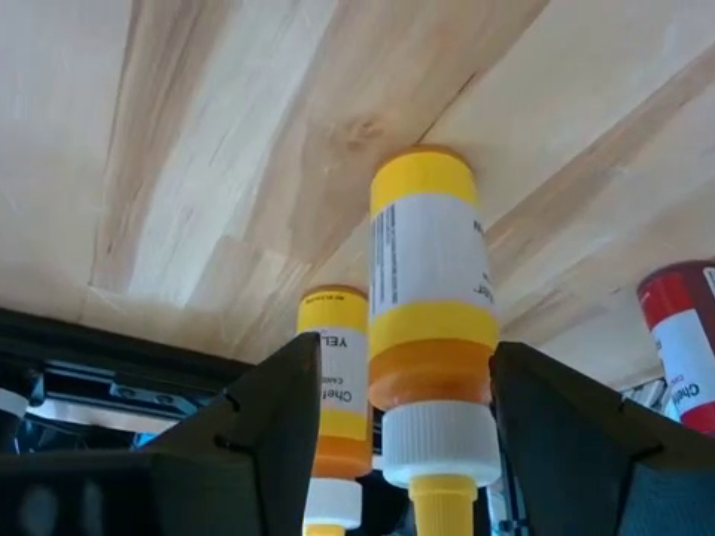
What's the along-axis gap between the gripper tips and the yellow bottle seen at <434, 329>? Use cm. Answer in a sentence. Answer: The along-axis distance from the fingertips to the yellow bottle seen at <434, 329> works out to 0.9 centimeters.
